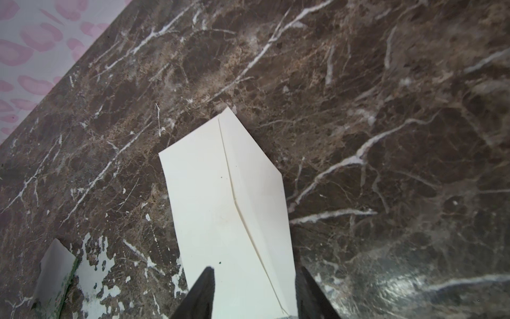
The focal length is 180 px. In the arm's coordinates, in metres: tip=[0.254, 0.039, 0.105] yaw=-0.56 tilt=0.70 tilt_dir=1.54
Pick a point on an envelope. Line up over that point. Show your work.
Envelope: pixel (220, 206)
Spot straight below the gripper: (288, 224)
Error right in the picture ≈ -0.079 m
Error up in the picture ≈ 0.013 m
Picture right, in the arm's axes = (cos(yaw), sin(yaw)) = (cos(-0.56), sin(-0.56)) = (0.847, -0.531)
Picture up, in the arm's axes = (-sin(yaw), cos(yaw)) = (0.531, 0.847)
Move = error right * picture right + error up * picture up = -0.079 * (0.847, -0.531) + 0.013 * (0.531, 0.847) = (-0.060, 0.053) m
Target = tip + move = (0.254, 0.039) + (-0.060, 0.053) = (0.194, 0.092) m
Length of the move = sqrt((-0.060)^2 + 0.053^2) = 0.080 m
Lined up to begin with (within 0.02 m)? 0.080 >= 0.02, so no
